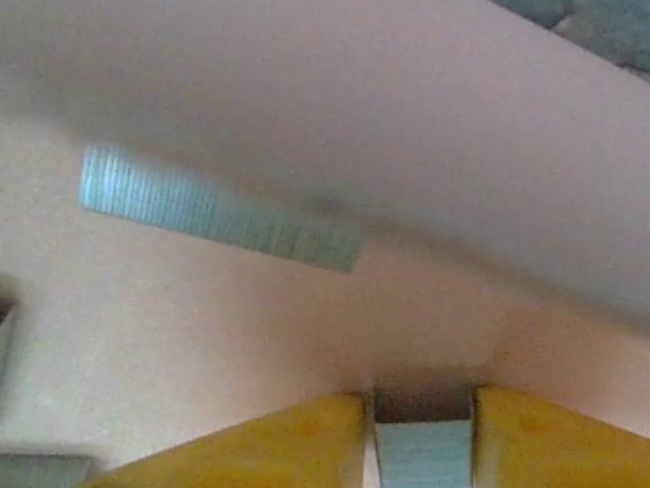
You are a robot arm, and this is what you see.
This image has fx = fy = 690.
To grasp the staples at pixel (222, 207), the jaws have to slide left.
